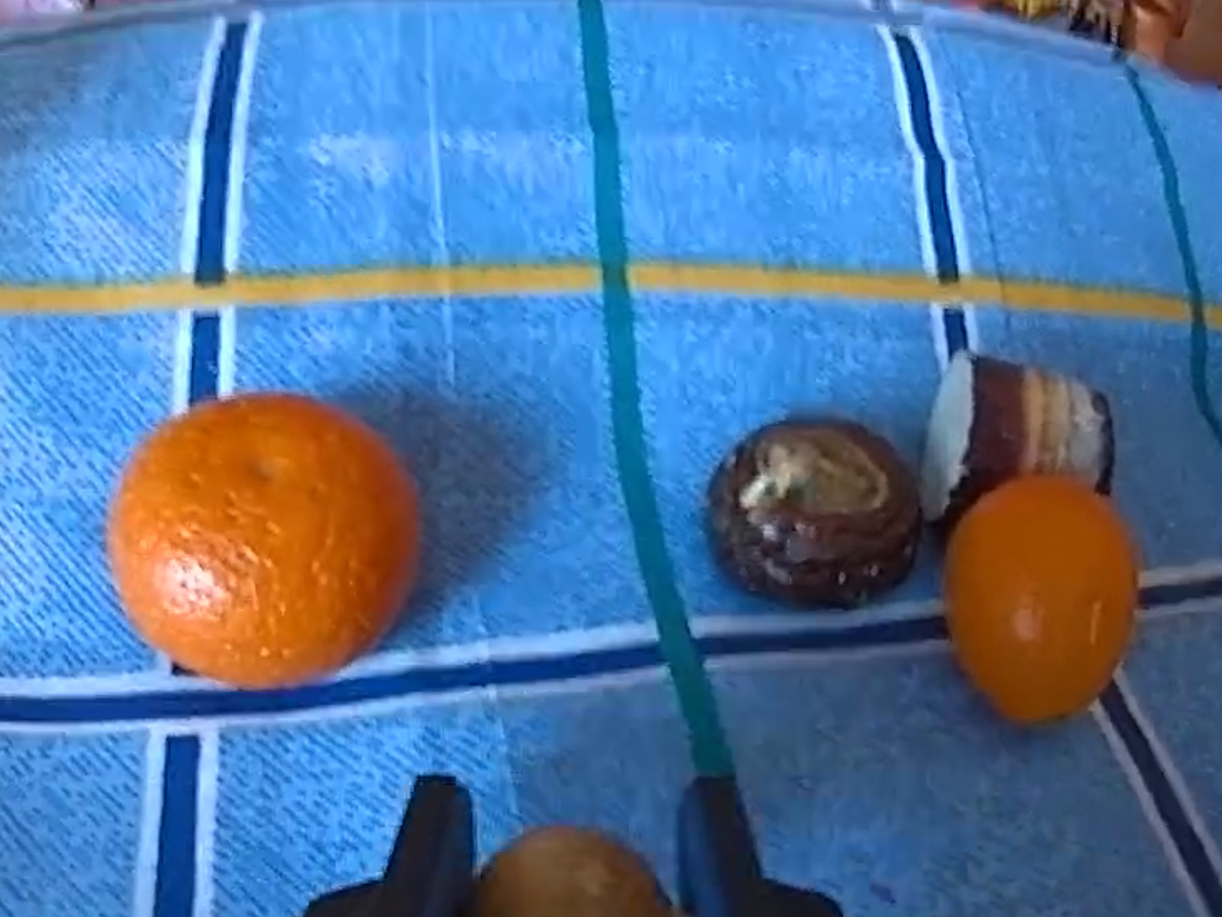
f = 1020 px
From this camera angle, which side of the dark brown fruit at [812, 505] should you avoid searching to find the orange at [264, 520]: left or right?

right

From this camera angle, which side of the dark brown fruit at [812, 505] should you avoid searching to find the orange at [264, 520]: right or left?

right

